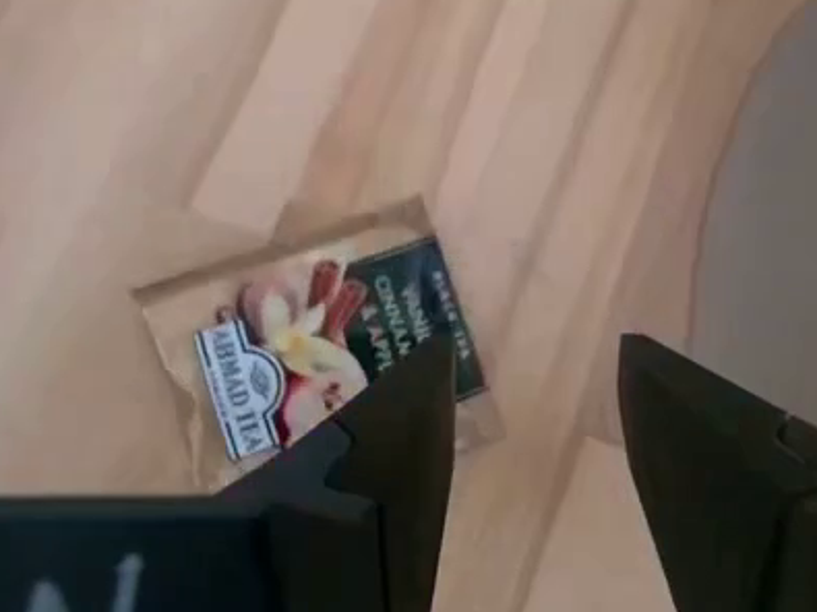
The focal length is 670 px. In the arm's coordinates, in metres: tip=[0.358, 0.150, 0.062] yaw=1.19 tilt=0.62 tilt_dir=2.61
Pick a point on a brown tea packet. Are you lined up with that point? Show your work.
Brown tea packet: pixel (288, 321)
Where the gripper would land, going straight down: (491, 392)
Error right in the image ≈ -0.052 m
Error up in the image ≈ 0.017 m
Image right, in the arm's axes = (cos(yaw), sin(yaw)) = (cos(1.19), sin(1.19)) = (0.372, 0.928)
Image up, in the arm's axes = (-sin(yaw), cos(yaw)) = (-0.928, 0.372)
Move = error right × image right + error up × image up = -0.052 × (0.372, 0.928) + 0.017 × (-0.928, 0.372) = (-0.035, -0.042) m
Target = tip + move = (0.358, 0.150) + (-0.035, -0.042) = (0.323, 0.108) m
Length of the move = √((-0.035)² + (-0.042)²) = 0.055 m
Lined up (within 0.02 m)? 0.055 ≥ 0.02, so no
